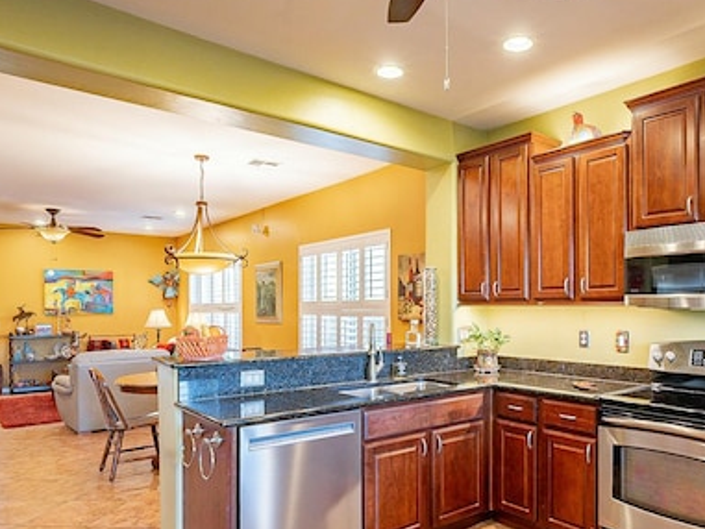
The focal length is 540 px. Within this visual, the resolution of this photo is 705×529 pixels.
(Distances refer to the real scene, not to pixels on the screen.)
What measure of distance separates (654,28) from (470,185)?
1.64m

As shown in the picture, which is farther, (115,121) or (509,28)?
(115,121)

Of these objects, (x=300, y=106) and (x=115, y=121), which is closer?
(x=300, y=106)

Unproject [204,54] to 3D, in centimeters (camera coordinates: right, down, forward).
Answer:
(-76, -111, 314)

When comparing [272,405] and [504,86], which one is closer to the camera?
[272,405]

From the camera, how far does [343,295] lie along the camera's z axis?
248 inches

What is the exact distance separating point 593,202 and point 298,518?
248 centimetres

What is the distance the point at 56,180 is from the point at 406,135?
4.54 metres

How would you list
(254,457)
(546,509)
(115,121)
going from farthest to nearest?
(115,121) → (546,509) → (254,457)

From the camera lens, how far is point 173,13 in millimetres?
2892

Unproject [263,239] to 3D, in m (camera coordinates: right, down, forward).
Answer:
(-1.25, -0.34, 8.29)

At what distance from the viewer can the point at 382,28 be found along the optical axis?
291 cm

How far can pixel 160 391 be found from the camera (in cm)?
319

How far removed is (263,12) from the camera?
111 inches

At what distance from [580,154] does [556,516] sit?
2.23 meters

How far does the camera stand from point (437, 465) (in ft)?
10.1

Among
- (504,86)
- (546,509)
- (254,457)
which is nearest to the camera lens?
(254,457)

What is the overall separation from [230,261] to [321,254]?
161cm

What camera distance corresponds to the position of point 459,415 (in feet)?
10.5

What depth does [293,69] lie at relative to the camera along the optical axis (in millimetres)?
3432

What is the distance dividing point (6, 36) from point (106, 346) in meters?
8.64

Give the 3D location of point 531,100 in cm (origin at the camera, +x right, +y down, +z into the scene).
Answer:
(128, -115, 378)

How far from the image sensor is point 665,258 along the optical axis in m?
2.76
